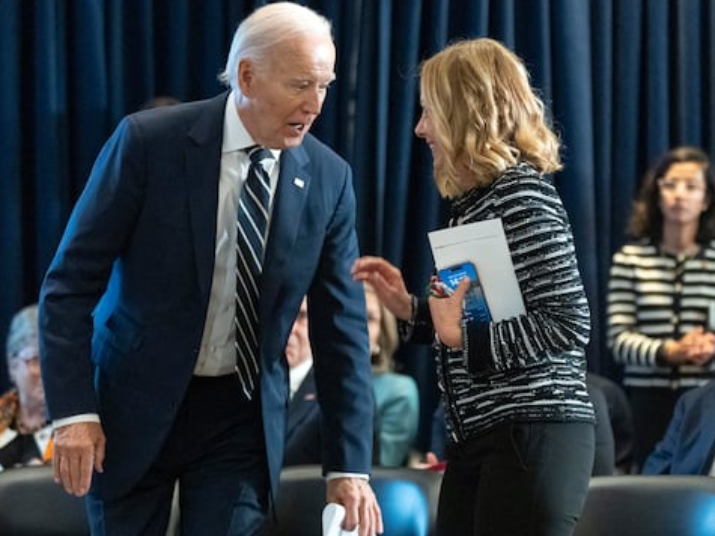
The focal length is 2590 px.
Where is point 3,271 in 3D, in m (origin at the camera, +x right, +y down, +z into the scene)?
(-1.27, 0.01, 9.30)

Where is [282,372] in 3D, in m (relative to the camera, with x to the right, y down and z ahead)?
(-0.15, 0.21, 5.23)

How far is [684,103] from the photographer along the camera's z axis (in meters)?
10.3

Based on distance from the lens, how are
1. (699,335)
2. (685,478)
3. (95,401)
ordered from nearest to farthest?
(95,401) → (685,478) → (699,335)

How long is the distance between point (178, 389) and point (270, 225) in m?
0.38

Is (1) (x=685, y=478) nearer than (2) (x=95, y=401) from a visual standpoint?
No

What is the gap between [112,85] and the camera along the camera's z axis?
9.44 meters

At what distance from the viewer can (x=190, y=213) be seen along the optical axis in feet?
16.3

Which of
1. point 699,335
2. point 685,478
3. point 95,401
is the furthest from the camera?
point 699,335

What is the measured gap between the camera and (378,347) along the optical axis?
30.2 ft

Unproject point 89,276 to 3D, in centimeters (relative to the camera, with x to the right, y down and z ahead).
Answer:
(-51, 2, 492)

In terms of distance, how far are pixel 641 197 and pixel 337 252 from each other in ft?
14.5

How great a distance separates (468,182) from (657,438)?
4769 millimetres

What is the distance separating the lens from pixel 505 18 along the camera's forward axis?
9.86 metres

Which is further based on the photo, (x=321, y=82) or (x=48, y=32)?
(x=48, y=32)

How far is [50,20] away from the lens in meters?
9.20

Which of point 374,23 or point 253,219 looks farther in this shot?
point 374,23

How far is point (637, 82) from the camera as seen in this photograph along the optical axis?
33.7 feet

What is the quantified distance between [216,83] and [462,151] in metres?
5.03

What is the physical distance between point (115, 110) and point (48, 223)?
52 centimetres

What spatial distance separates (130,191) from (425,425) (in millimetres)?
5083

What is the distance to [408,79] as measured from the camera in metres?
9.60

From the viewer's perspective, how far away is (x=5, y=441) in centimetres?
858
